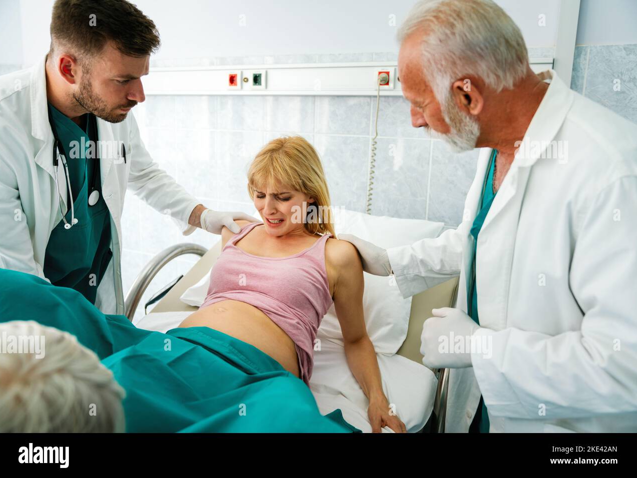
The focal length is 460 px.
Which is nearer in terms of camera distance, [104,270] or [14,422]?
[14,422]

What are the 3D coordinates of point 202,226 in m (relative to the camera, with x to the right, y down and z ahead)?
(-0.51, -0.06, 2.00)

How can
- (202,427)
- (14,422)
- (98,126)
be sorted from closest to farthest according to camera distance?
(14,422)
(202,427)
(98,126)

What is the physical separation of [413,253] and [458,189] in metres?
0.76

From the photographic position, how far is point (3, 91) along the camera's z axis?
1455 mm

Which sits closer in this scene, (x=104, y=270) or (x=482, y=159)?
(x=482, y=159)

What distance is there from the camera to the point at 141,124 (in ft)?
9.69

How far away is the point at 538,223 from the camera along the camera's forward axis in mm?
1033

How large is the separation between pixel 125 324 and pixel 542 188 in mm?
1150

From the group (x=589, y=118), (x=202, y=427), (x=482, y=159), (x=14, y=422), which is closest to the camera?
(x=14, y=422)

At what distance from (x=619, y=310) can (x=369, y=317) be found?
1033 mm

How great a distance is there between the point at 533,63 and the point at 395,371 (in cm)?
136

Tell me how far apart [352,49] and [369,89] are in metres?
0.23

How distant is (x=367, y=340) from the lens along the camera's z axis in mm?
1647

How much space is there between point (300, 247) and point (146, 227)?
1.82 meters

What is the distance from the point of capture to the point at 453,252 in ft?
4.98

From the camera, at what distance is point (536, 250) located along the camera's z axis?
1036mm

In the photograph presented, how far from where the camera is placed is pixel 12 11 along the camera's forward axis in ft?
10.1

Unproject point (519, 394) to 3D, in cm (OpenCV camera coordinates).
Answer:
(45, 34, 102)

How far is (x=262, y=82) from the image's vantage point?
2435 mm

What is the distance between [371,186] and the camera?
7.76 feet

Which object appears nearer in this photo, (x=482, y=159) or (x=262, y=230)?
(x=482, y=159)

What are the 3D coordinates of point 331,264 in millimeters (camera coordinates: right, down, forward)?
(46, 91, 1642)
